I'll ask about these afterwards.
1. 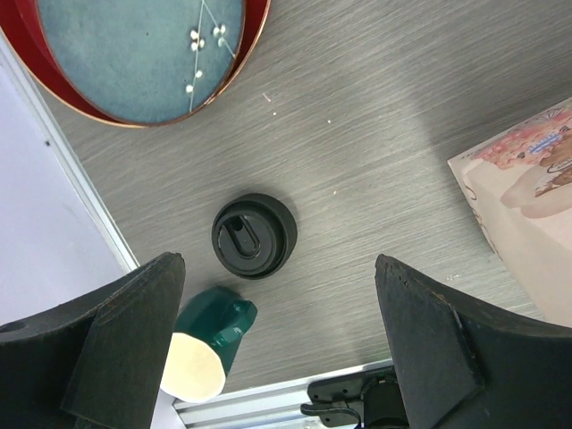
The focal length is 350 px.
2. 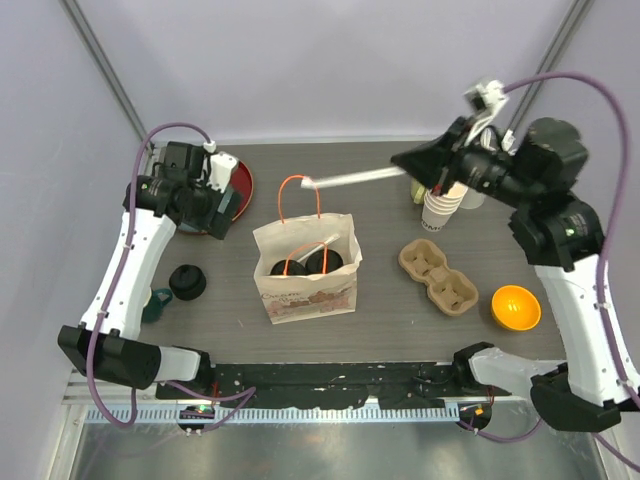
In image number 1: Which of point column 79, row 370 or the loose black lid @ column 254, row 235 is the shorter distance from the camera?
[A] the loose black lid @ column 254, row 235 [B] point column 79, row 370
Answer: B
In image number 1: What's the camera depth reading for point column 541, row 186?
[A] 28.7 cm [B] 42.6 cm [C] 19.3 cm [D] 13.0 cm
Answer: C
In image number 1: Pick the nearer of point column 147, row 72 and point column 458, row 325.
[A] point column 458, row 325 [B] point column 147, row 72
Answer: A
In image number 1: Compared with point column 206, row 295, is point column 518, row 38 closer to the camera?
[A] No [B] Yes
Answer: B
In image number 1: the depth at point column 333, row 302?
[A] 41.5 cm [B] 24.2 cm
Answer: A
